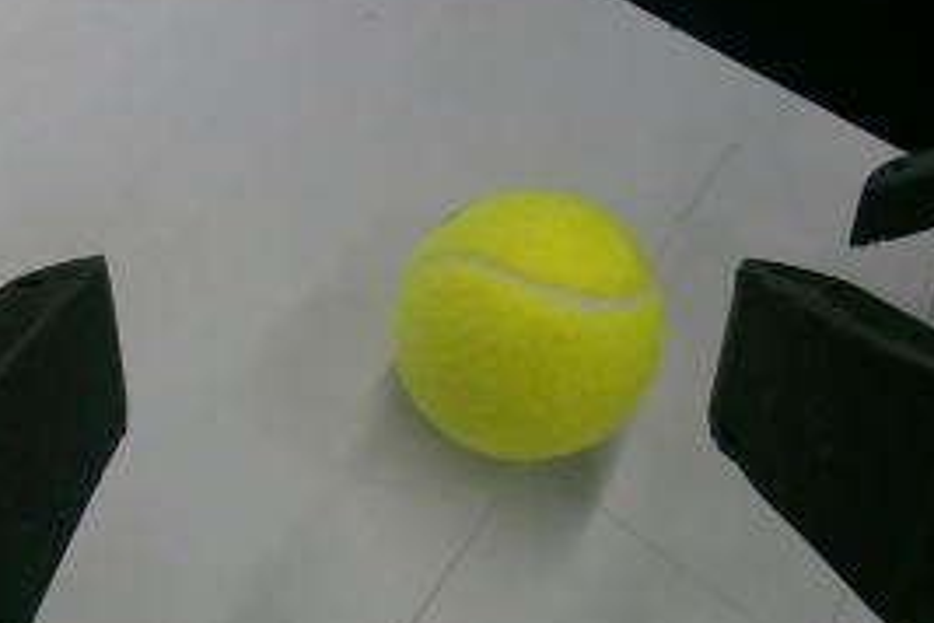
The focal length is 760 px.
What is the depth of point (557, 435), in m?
0.173
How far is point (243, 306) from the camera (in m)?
0.220
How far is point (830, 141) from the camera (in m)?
0.329
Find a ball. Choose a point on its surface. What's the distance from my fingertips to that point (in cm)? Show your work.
Where the fingertips would meet: at (404, 335), depth ≈ 10.8 cm
Ball: at (529, 320), depth ≈ 16.1 cm
Ahead = object depth − fingertip depth = 16.1 − 10.8 = 5.3 cm
Right of the fingertips ≈ 2.9 cm
Down from the fingertips ≈ -0.6 cm
Total distance = √(ahead² + right² + down²) = √(5.3² + 2.9² + (-0.6)²) = 6.1 cm
